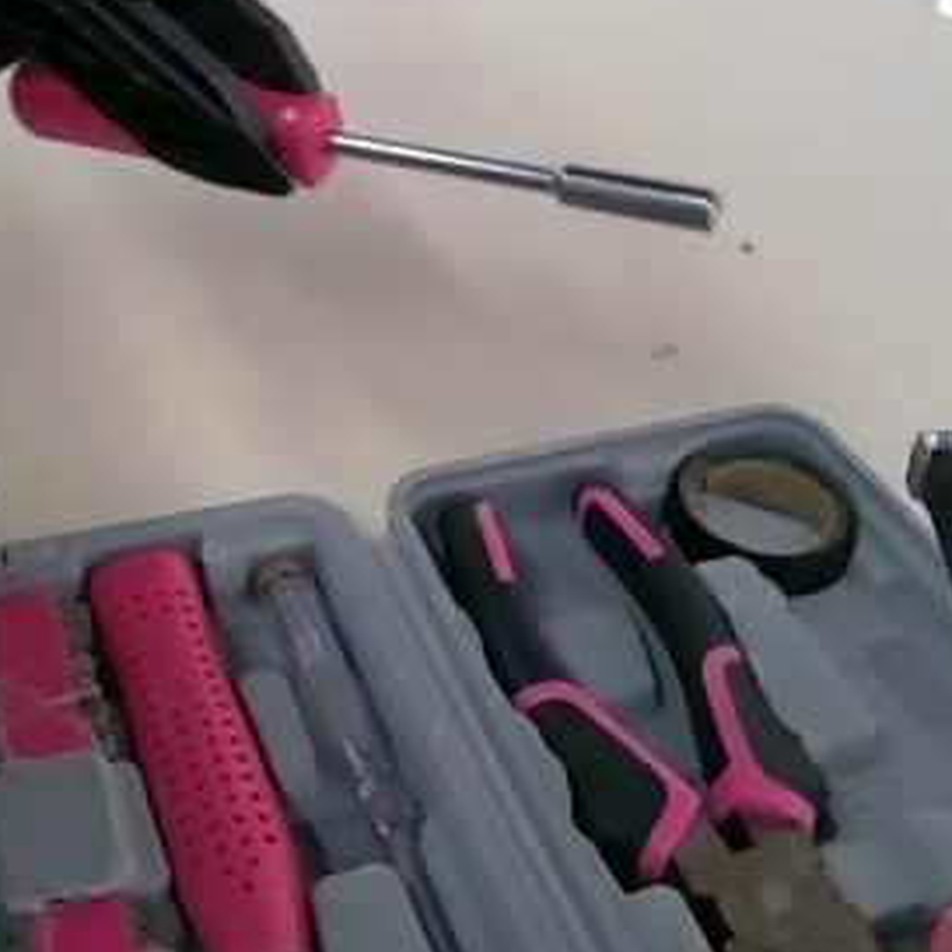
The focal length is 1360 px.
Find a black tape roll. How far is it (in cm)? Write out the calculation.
Location: (754, 470)
Edge pixels: (675, 478), (856, 543)
Size in pixels = sqrt((856 - 675)**2 + (543 - 478)**2) = 192 px
Actual size ~ 4.4 cm
Distance from the camera = focal length * actual size / size in pixels = 1360 * 4.4 / 192 = 31.2 cm
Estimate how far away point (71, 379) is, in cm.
38.0
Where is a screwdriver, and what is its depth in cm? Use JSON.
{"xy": [309, 138], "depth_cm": 31.6}
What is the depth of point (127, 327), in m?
0.402
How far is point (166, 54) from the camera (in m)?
0.299
